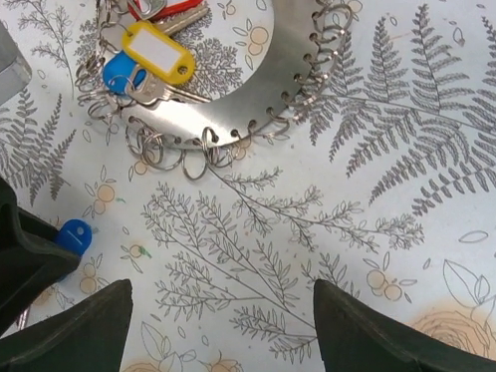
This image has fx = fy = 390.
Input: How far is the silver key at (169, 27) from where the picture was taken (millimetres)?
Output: 234 millimetres
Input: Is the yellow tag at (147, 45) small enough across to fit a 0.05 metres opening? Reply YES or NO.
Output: YES
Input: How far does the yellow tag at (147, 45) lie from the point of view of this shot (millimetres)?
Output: 229 millimetres
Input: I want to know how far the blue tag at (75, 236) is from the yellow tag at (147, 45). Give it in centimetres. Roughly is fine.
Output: 13 centimetres
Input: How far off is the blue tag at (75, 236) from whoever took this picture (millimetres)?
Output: 251 millimetres
